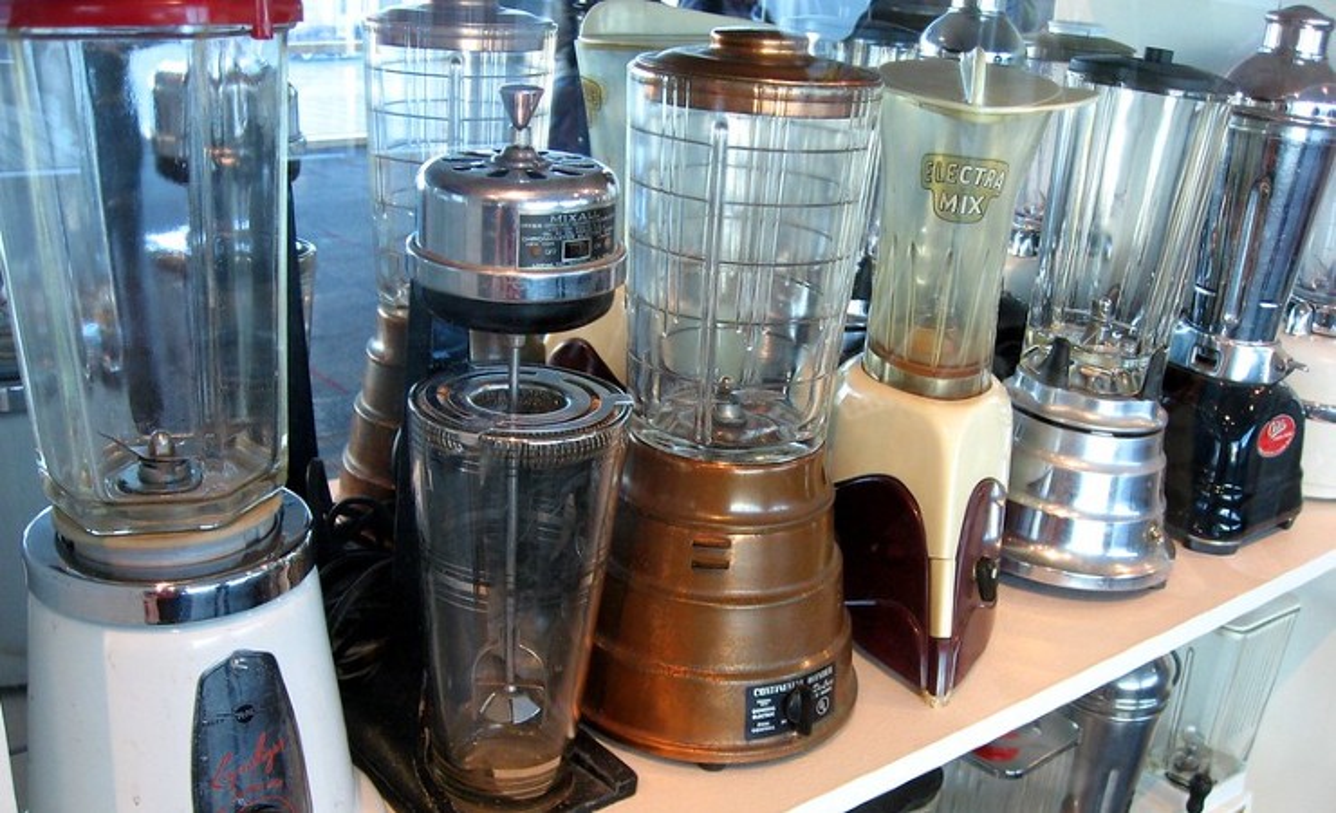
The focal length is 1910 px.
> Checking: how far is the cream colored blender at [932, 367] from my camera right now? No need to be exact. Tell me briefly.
Maybe 1111mm.
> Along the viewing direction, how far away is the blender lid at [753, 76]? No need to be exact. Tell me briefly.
Depth: 966mm.
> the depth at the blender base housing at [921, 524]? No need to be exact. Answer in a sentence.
It's roughly 1088mm from the lens.
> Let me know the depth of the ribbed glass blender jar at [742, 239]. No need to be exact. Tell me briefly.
1086mm.
